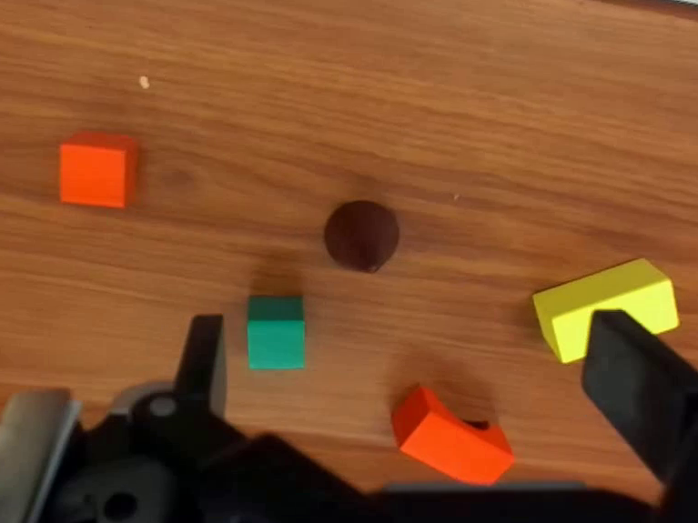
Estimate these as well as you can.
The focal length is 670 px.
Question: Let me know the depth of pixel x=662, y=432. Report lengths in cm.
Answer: 13.6 cm.

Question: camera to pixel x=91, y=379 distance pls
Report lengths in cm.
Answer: 38.5 cm.

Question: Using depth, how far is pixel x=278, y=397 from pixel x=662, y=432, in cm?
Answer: 28.8 cm.

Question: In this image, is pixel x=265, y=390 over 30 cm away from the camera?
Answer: Yes.

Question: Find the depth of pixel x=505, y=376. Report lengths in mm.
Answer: 403 mm.

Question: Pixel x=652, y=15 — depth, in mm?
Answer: 331 mm.

